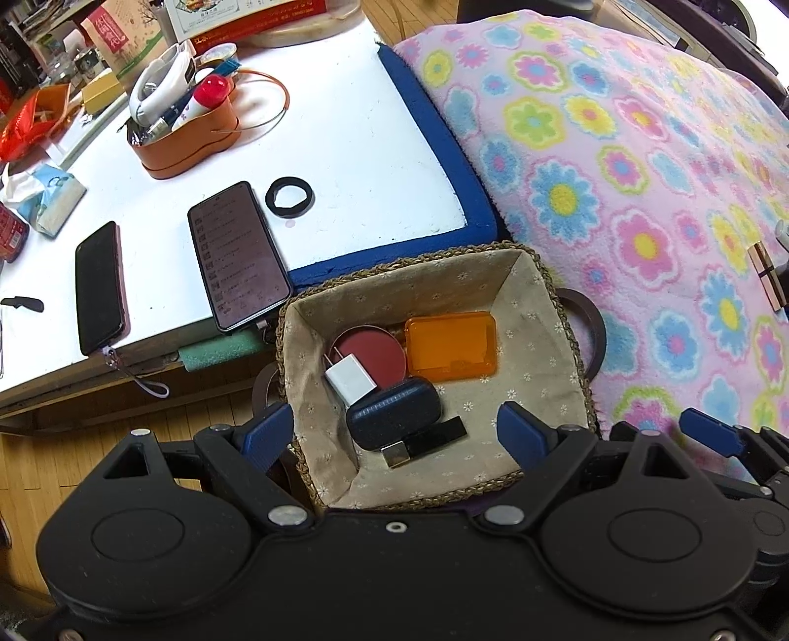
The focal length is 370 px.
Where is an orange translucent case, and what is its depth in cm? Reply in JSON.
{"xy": [451, 346], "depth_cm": 35.7}
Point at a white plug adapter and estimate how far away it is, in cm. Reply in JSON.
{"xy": [349, 376], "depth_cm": 33.3}
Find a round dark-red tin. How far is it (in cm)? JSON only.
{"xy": [379, 351], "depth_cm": 34.9}
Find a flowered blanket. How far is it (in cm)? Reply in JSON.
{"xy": [616, 147], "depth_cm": 27.9}
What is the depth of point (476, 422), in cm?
34.9
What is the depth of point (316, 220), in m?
0.349
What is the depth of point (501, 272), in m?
0.330
